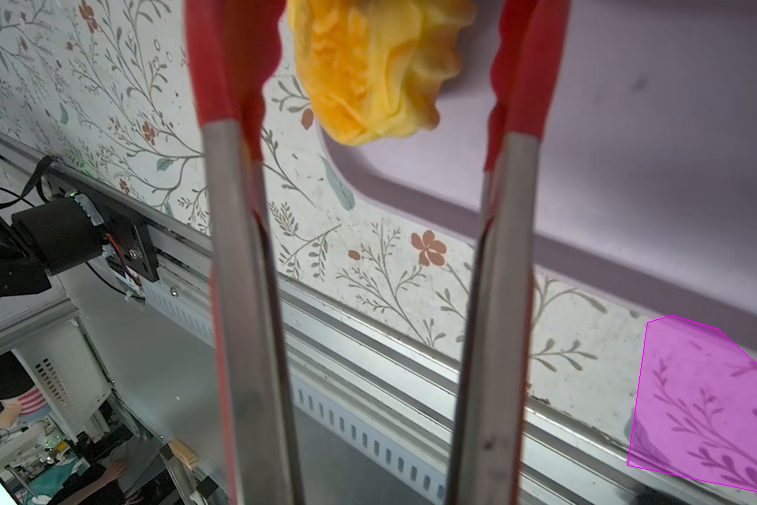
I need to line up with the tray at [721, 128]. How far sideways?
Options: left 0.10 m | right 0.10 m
right 0.10 m
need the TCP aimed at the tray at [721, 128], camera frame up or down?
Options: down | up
up
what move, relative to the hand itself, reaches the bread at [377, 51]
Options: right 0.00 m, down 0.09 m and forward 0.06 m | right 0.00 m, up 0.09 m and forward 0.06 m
right 0.00 m, up 0.09 m and forward 0.06 m
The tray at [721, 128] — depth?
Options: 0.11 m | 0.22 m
0.11 m
